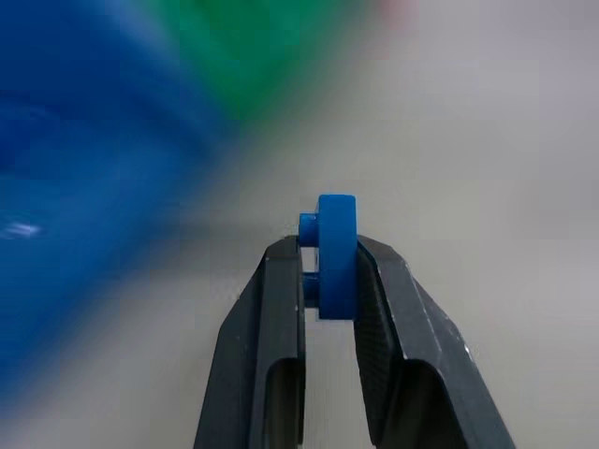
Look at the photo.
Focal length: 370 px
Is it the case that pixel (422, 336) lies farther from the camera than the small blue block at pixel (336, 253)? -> No.
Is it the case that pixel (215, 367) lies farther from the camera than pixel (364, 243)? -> No.
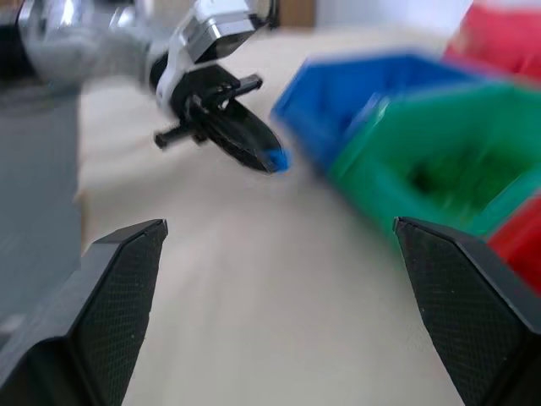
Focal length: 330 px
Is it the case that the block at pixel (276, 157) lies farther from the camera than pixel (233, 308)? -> Yes.
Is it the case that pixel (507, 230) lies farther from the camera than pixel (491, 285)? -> Yes.
